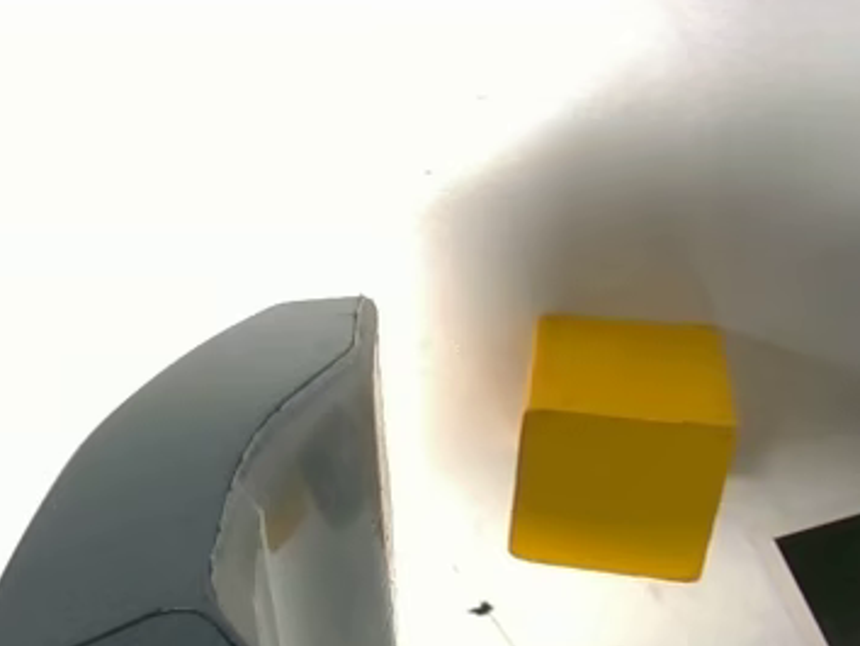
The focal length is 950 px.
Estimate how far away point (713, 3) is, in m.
0.17
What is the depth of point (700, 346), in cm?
20.3
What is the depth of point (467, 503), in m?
0.25
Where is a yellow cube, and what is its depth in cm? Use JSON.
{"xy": [627, 418], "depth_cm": 18.0}
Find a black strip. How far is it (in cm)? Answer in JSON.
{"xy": [834, 557], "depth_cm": 23.5}
